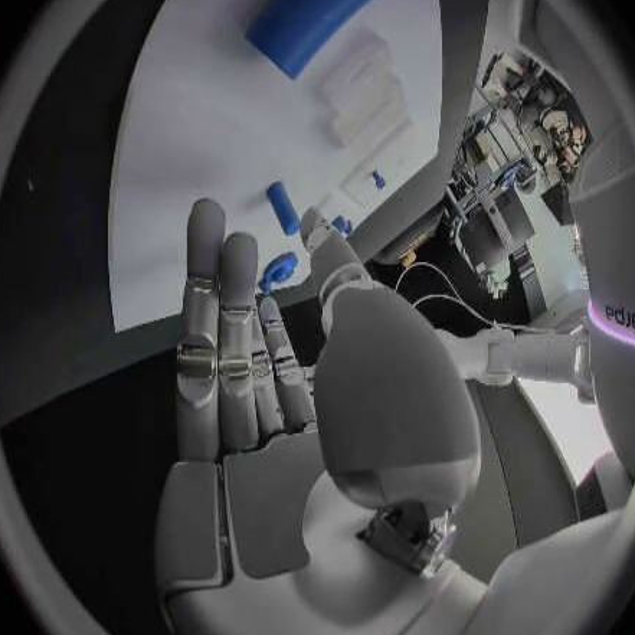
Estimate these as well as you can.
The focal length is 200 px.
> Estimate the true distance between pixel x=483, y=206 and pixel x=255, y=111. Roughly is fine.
139 centimetres
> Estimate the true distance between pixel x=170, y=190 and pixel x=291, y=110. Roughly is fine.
10 centimetres
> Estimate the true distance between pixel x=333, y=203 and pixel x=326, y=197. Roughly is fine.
2 centimetres
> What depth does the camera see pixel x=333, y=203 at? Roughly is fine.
25 centimetres
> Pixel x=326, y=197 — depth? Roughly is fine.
23 centimetres
